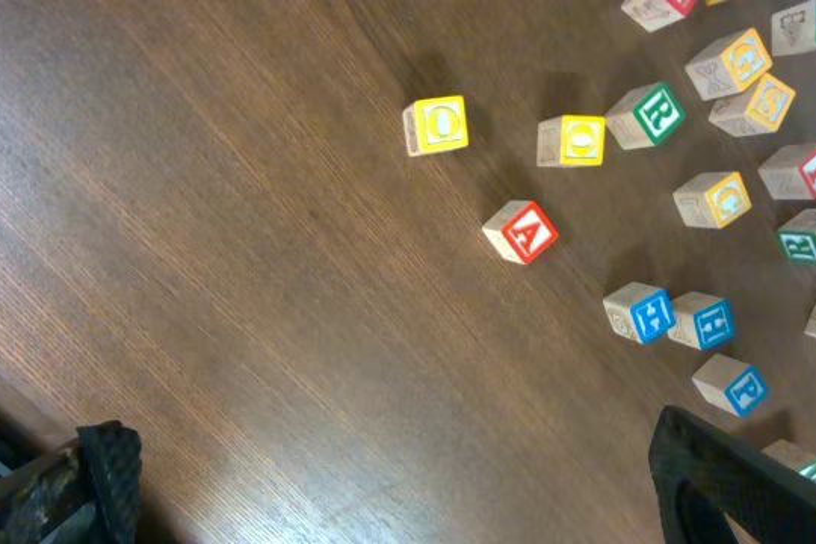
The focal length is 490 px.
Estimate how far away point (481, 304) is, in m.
0.35
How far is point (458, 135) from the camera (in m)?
0.29
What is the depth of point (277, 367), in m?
0.33
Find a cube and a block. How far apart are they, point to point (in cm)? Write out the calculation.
Cube: pixel (714, 201), depth ≈ 33.5 cm
Block: pixel (519, 228), depth ≈ 31.0 cm
Gap across the image ≈ 14.4 cm
Depth gap = 33.5 - 31.0 = 2.5 cm
Total distance = √(gap across the image² + depth gap²) = √(14.4² + 2.5²) = 14.6 cm
